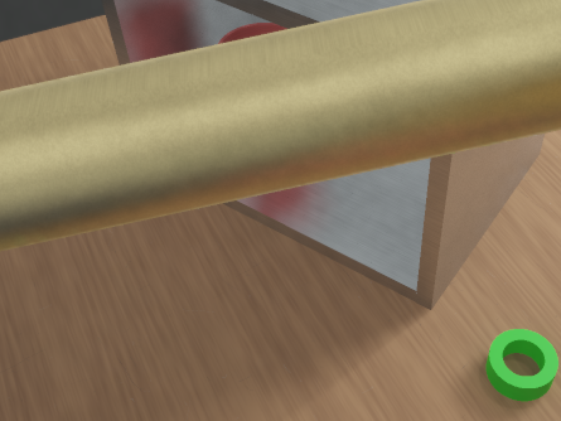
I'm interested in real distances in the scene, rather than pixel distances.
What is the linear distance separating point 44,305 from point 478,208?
361 mm

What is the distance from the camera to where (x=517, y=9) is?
199mm

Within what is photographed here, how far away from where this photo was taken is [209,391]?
1.882 ft

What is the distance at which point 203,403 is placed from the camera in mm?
567

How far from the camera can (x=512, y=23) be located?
0.20 metres

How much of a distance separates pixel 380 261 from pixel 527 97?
16.96 inches

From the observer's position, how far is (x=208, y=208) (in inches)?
27.60

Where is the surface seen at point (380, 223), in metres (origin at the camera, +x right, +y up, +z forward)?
(0.087, -0.012, 0.654)

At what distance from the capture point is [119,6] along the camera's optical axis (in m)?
0.61

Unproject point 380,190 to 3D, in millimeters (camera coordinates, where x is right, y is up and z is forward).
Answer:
(91, 18, 681)

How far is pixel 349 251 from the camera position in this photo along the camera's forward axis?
635 mm

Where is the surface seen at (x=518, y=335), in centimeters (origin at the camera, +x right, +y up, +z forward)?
(18.3, -9.7, 56.1)

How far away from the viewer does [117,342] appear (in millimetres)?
610

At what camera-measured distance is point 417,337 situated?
0.59 m

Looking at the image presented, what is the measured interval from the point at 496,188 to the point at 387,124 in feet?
1.46
